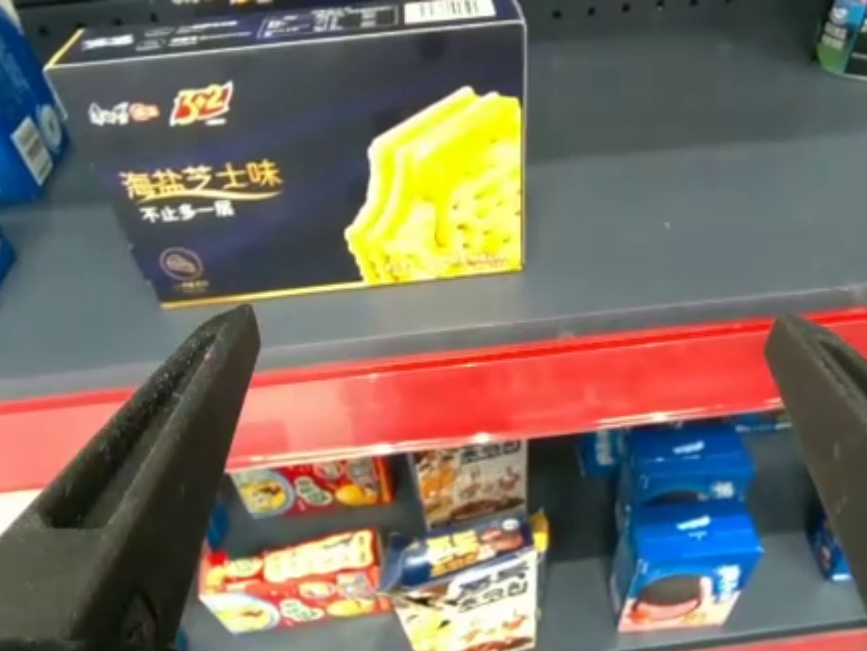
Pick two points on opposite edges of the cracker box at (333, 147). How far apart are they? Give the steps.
Actual span ≈ 13.7 cm
Opposite edges: (95, 169), (520, 130)
Span in the image = √((520 - 95)² + (169 - 130)²) = 427 px
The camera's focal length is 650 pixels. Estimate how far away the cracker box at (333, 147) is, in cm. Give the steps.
Depth = focal length × actual span / span in the image = 650 × 13.7 / 427 = 20.9 cm
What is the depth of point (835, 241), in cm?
27.4
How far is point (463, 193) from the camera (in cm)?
22.1
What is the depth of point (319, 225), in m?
0.226
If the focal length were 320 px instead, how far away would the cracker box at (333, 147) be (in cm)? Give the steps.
Depth = focal length × actual span / span in the image = 320 × 13.7 / 427 = 10.3 cm
